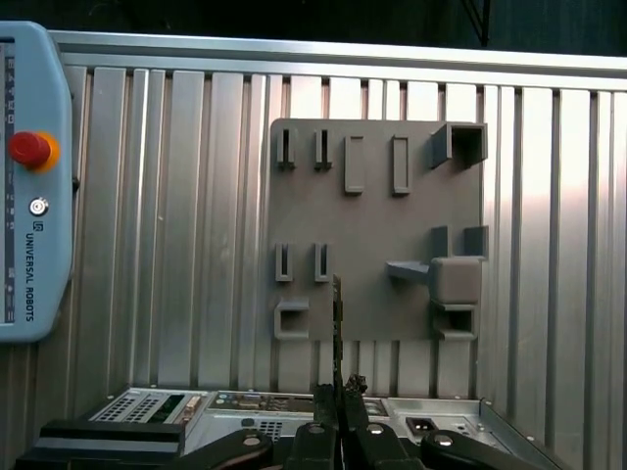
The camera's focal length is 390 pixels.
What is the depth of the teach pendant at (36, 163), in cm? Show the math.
True size ≈ 28.7 cm
Endpoints: (36, 23), (36, 340)
Apparent size = 340 - 23 = 317 px
Distance = focal length * true size / apparent size = 390 * 28.7 / 317 = 35.3 cm
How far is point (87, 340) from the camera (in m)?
0.378
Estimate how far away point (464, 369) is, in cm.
38.4
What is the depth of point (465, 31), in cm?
124.3
